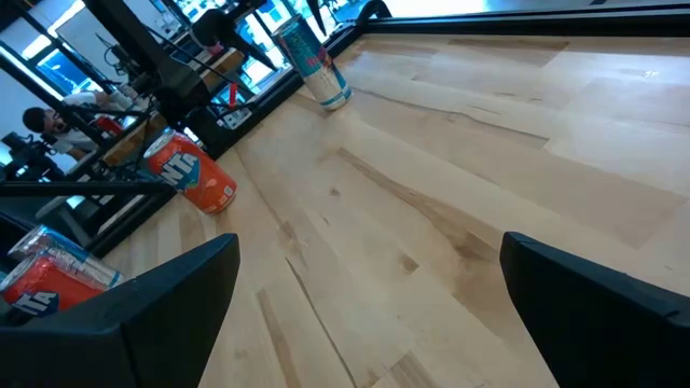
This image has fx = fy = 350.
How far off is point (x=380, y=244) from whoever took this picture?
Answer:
305 mm.
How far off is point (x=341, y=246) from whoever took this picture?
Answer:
331 mm.
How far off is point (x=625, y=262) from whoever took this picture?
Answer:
196 mm.
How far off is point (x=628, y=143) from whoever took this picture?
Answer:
242 mm.
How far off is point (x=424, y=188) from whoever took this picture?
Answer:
322 mm.
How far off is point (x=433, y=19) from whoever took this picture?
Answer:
535 mm.
